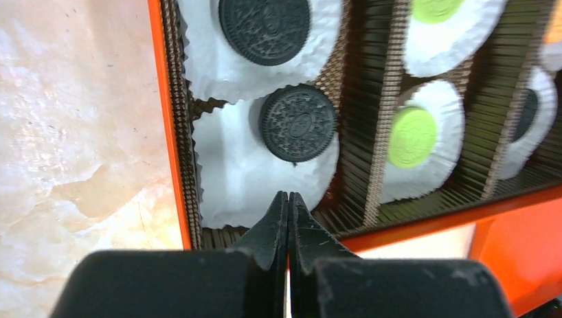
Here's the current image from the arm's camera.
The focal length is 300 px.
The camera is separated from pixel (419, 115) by 0.20m.
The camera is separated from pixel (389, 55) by 0.14m.
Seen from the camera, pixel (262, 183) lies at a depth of 0.19m.
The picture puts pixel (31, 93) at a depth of 0.14m.
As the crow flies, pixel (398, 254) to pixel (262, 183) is 0.17m.
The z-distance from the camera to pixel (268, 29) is 0.15m.
